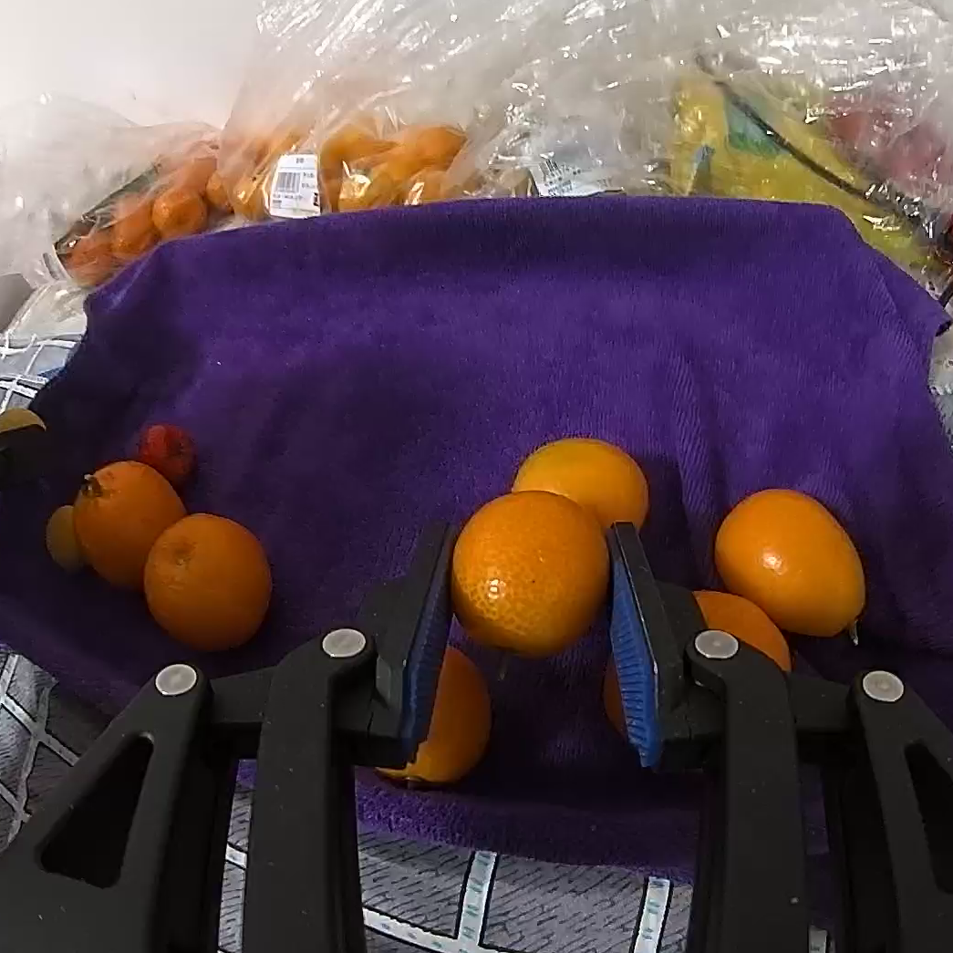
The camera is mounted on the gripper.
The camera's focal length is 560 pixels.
[request] Edge to edge, how wide is the orange near (531, 563)?
[reply] 3 cm
[request] Please tell me the depth of the orange near (531, 563) as seen from the camera.
A. 10 cm
B. 5 cm
[reply] A.
